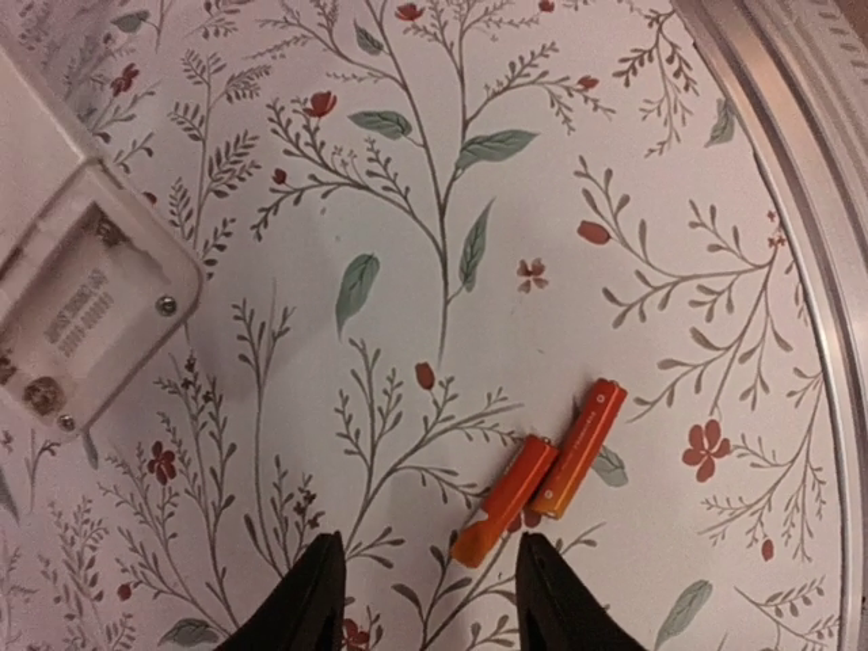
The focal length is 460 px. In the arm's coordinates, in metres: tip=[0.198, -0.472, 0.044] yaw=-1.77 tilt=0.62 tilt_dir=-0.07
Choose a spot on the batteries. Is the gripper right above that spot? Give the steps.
Batteries: at (505, 501)
Spot straight below the gripper: (442, 516)
Gap right in the image ≈ 0.018 m
Gap up in the image ≈ 0.008 m
Image right, in the arm's axes = (cos(yaw), sin(yaw)) = (cos(-1.77), sin(-1.77)) = (-0.198, -0.980)
Image up, in the arm's axes = (-sin(yaw), cos(yaw)) = (0.980, -0.198)
Move = gap right * image right + gap up * image up = 0.018 * (-0.198, -0.980) + 0.008 * (0.980, -0.198) = (0.004, -0.019) m
Goal = tip + move = (0.198, -0.472) + (0.004, -0.019) = (0.202, -0.491) m
Length of the move = sqrt(0.004^2 + (-0.019)^2) = 0.019 m
Lined up (within 0.02 m)? 0.019 < 0.02, so yes
